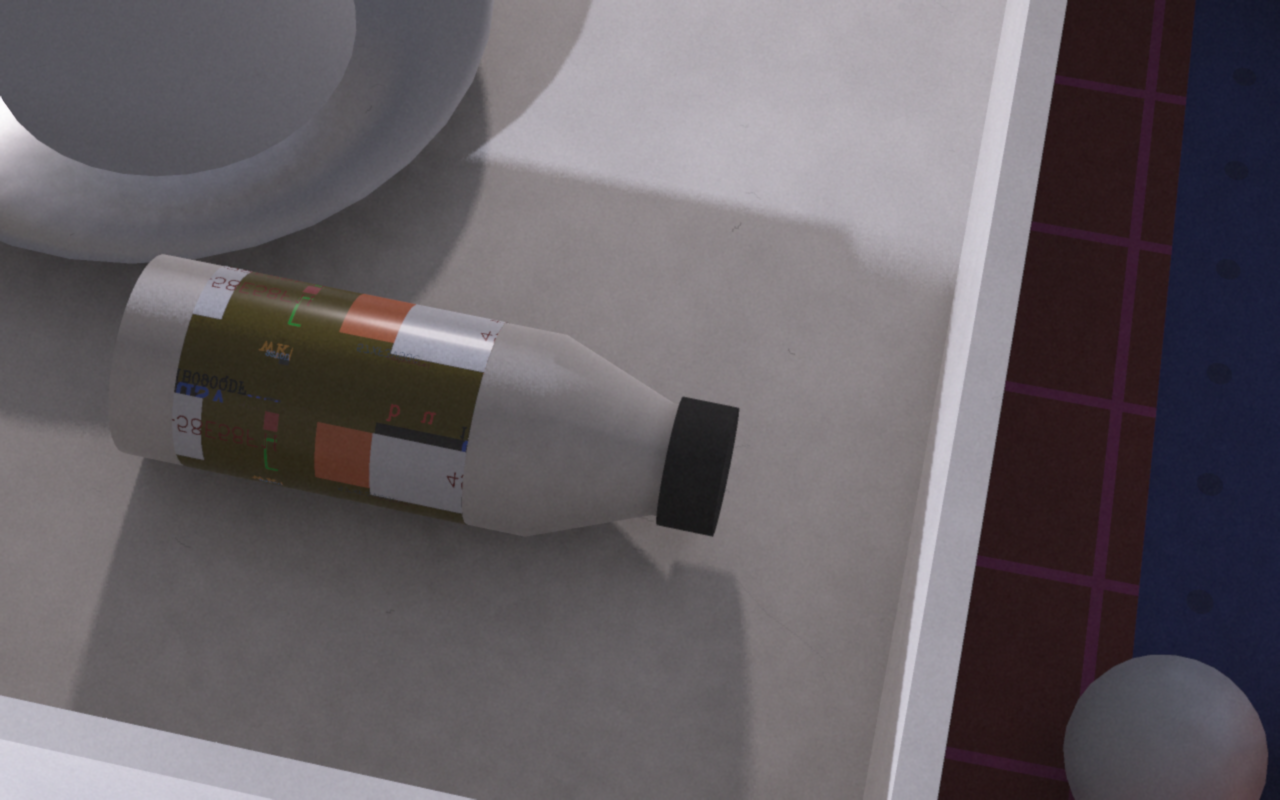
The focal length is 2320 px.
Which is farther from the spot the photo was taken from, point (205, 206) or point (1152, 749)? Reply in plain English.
When point (205, 206) and point (1152, 749) are compared by camera distance, the farther is point (205, 206).
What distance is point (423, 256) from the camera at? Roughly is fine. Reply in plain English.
Point (423, 256) sits 58 cm from the camera.
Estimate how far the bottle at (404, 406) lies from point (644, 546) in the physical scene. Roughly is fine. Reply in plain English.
Between point (644, 546) and the bottle at (404, 406), the distance is 7 cm.
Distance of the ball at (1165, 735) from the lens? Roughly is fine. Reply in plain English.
The z-distance from the camera to the ball at (1165, 735) is 48 cm.
